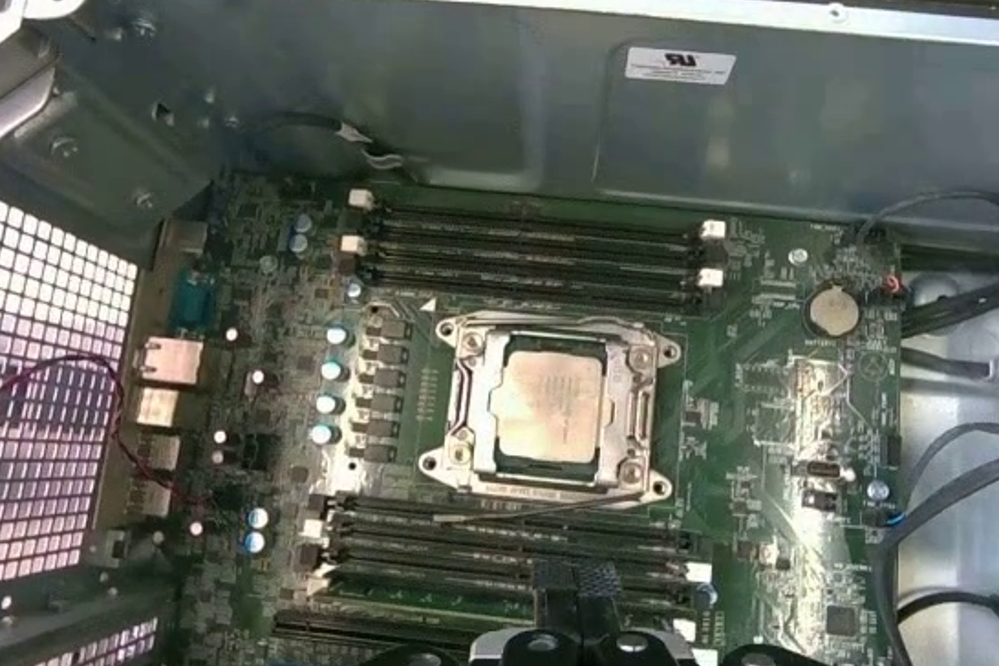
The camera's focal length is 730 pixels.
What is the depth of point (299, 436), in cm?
30.5
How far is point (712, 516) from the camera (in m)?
0.294
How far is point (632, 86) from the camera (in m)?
0.226
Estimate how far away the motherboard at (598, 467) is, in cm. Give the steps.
Real span ≈ 29.4 cm
Opposite edges: (180, 455), (894, 477)
Span in pixels = √((894 − 180)² + (477 − 455)²) = 714 px
Depth = focal length × real span / span in pixels = 730 × 29.4 / 714 = 30.1 cm
